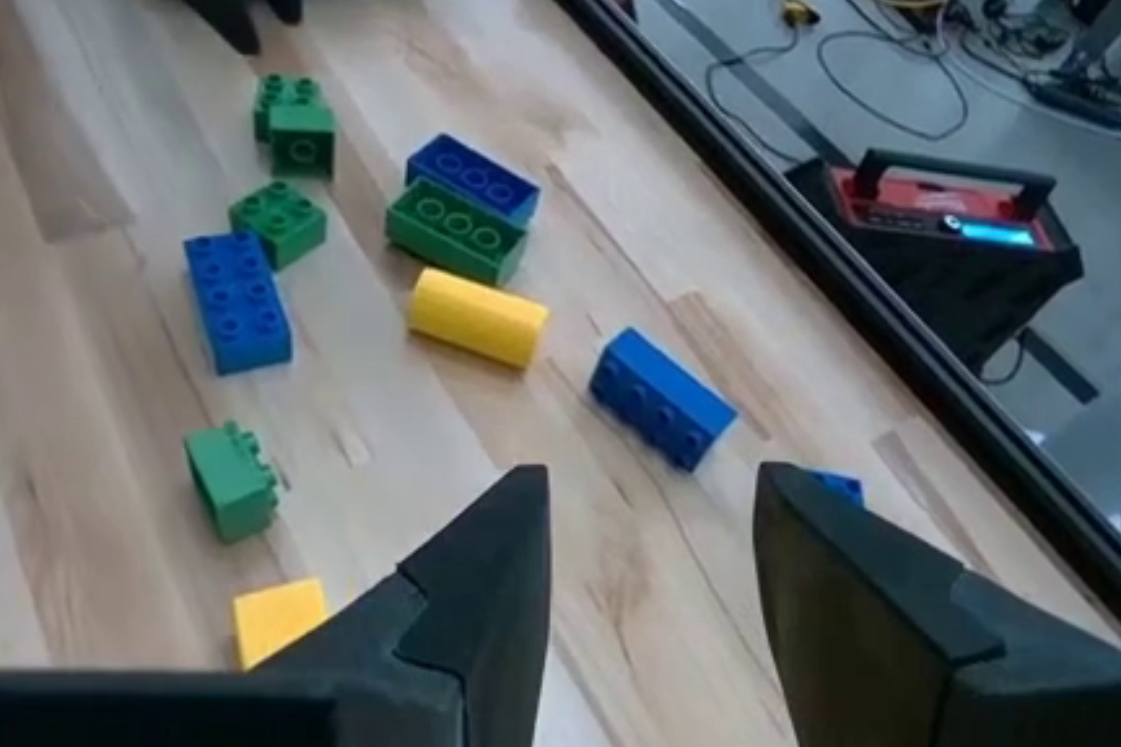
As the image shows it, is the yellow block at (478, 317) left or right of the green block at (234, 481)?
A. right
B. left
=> A
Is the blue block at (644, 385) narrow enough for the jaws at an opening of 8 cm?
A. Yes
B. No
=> A
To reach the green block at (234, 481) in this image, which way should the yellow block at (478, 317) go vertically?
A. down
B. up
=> A
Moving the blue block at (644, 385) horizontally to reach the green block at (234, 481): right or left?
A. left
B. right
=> A
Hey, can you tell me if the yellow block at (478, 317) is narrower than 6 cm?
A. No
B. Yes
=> B
